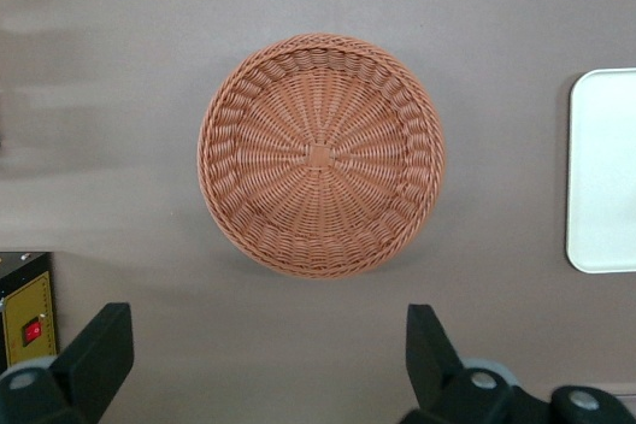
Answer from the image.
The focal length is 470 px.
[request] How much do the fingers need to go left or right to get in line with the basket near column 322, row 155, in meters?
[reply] Right by 0.033 meters
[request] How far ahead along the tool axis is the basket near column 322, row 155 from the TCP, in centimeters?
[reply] Roughly 43.6 centimeters
